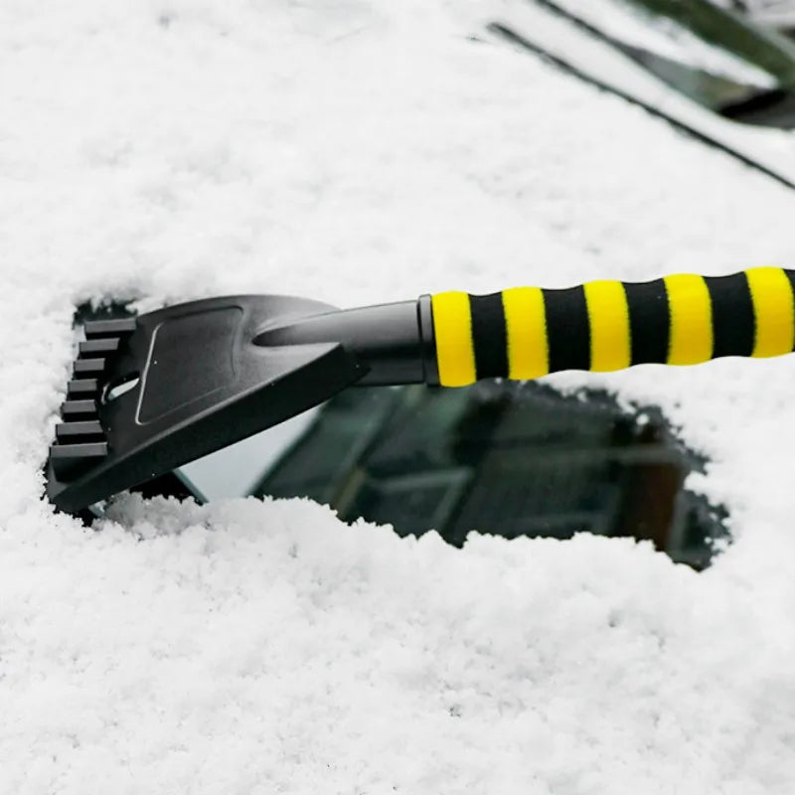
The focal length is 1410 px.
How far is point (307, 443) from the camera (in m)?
0.565
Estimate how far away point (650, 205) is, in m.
0.642
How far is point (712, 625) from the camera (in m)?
0.502
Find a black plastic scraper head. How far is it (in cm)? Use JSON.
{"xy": [184, 391], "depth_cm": 51.4}
